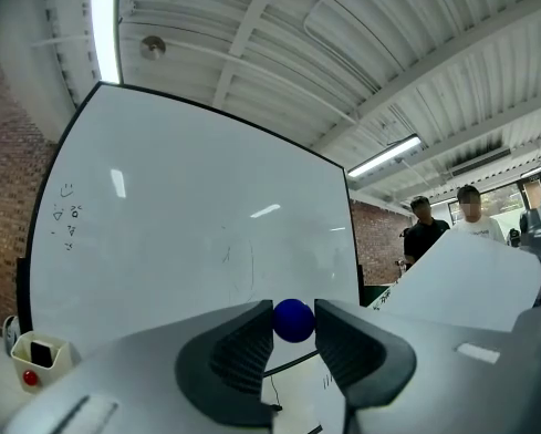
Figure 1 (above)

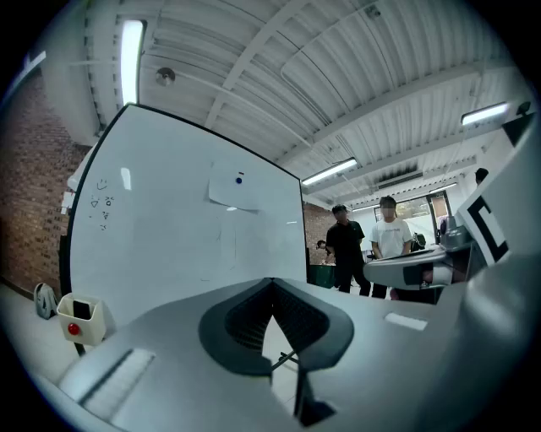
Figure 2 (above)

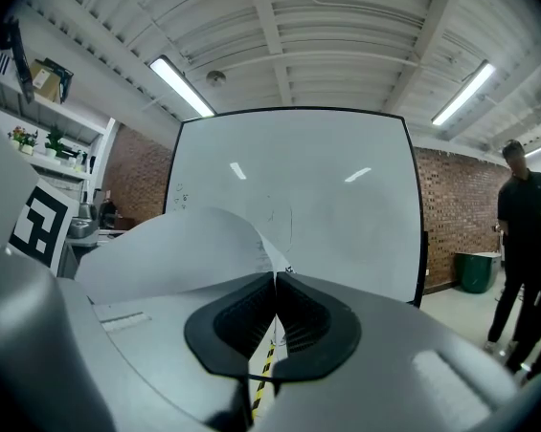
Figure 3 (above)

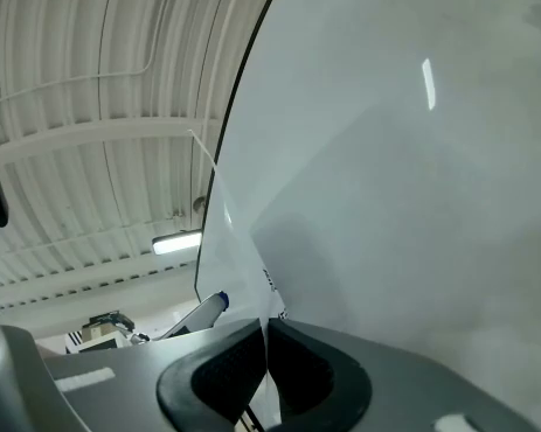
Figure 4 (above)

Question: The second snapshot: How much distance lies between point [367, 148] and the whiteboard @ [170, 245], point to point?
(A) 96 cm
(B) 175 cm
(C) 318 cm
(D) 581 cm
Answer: C

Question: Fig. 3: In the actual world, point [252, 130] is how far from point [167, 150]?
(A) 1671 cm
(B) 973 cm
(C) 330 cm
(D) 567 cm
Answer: C

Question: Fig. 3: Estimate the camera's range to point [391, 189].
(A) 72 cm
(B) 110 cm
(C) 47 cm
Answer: C

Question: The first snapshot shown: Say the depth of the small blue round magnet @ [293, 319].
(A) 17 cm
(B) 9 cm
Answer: B

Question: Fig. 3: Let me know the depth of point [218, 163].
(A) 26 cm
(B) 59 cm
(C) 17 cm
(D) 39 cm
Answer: B

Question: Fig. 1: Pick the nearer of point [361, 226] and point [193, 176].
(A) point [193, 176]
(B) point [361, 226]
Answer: A

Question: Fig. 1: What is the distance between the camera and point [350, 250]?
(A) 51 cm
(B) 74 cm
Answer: B

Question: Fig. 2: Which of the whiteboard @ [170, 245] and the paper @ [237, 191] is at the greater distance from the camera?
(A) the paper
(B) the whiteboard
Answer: A

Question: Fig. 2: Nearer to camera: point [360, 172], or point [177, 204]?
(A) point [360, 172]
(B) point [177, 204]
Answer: B

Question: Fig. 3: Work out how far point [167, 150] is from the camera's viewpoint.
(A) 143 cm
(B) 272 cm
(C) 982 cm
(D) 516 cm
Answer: B

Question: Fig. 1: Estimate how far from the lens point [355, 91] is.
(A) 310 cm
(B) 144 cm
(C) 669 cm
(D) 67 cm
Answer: B

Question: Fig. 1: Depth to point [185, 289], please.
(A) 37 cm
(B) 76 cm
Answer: A

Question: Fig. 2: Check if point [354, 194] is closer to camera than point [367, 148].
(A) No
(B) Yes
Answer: A

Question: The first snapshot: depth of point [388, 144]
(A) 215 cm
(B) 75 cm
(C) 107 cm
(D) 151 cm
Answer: A

